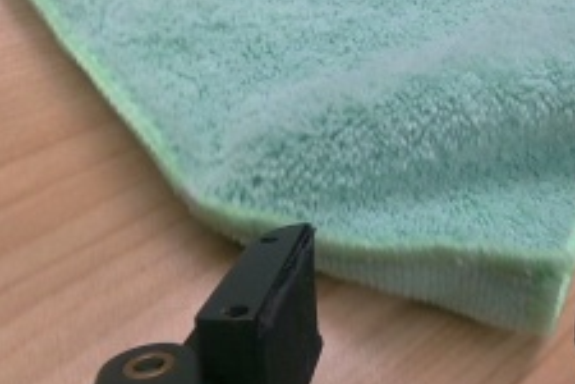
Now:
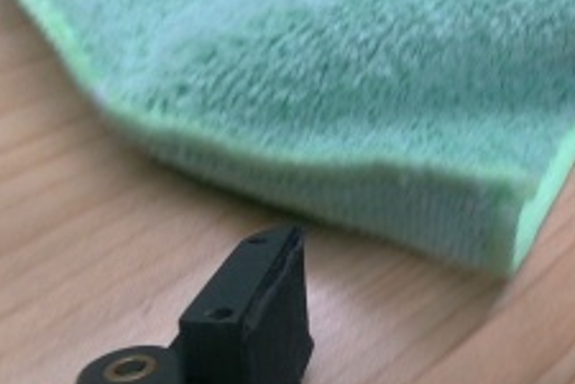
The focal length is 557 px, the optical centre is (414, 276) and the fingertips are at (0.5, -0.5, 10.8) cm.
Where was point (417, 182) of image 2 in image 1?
[470, 263]
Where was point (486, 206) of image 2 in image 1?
[532, 281]
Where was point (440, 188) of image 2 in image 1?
[491, 267]
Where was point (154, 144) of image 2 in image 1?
[237, 232]
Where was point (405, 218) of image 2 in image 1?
[456, 291]
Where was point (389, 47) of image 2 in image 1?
[433, 134]
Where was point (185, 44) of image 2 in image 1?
[257, 142]
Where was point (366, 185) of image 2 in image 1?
[425, 265]
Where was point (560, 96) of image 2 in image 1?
out of view
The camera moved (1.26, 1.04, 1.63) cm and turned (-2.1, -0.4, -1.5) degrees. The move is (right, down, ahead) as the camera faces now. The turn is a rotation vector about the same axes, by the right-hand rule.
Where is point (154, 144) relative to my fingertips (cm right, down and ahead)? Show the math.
In image 1: (237, 232)
Lens distortion: small
Without the rotation = (237, 232) rotated by (2.1, 0.4, 1.5) degrees = (242, 207)
Shift in x = 242 − 154 = 88 px
Pixels from centre = 242 − 414 = -172 px
Depth = (focal length × move right − pixels from centre × move ahead) / shift = (557 × 1.26 − (-172) × 1.63) / 88 = (701.82 − (-280.36)) / 88 = 982.18 / 88 = 11.2 cm
Right of the camera = (x − centre x) × depth / focal length = (154 − 414) × 11.2 / 557 = -5.2 cm
Down from the camera = (y − centre y) × depth / focal length = (144 − 276) × 11.2 / 557 = -2.7 cm
From the fingertips = (right, down, depth) − fingertips = (-5.2, -2.7, 11.2) − (0.5, -0.5, 10.8) = (-5.7, -2.2, 0.4) cm
Between the fingers? no
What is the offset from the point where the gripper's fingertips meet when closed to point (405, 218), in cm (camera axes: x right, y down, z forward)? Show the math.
In image 1: (456, 291)
Lens distortion: small
Without the rotation = (456, 291) rotated by (2.1, 0.4, 1.5) degrees = (460, 272)
Shift in x = 460 − 405 = 55 px
Pixels from centre = 460 − 414 = 46 px
Depth = (focal length × move right − pixels from centre × move ahead) / shift = (557 × 1.26 − 46 × 1.63) / 55 = (701.82 − 74.98) / 55 = 626.84 / 55 = 11.4 cm
Right of the camera = (x − centre x) × depth / focal length = (405 − 414) × 11.4 / 557 = -0.2 cm
Down from the camera = (y − centre y) × depth / focal length = (218 − 276) × 11.4 / 557 = -1.2 cm
From the fingertips = (right, down, depth) − fingertips = (-0.2, -1.2, 11.4) − (0.5, -0.5, 10.8) = (-0.7, -0.7, 0.6) cm
Between the fingers? maybe
